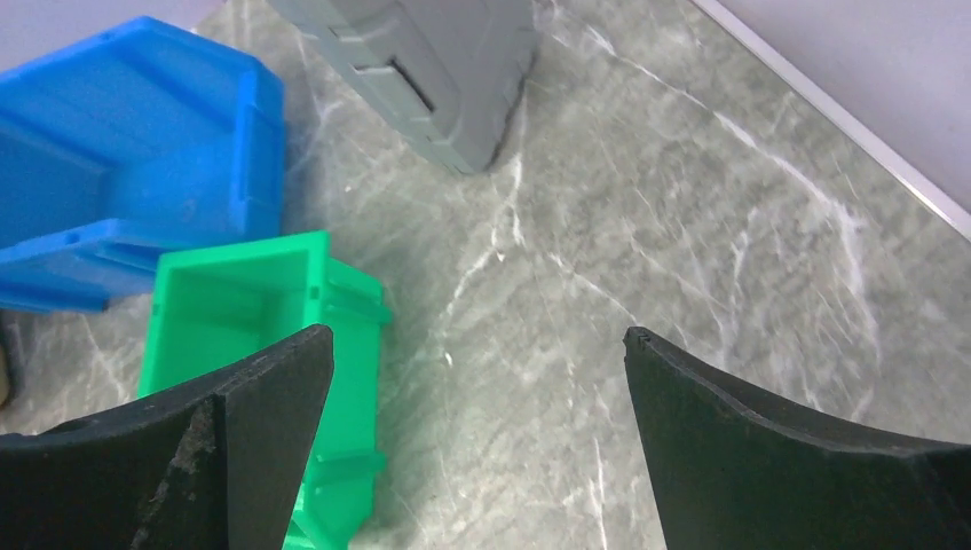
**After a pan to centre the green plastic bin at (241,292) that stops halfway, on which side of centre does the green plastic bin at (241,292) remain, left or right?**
left

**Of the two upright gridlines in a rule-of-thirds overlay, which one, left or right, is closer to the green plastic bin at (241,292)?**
left

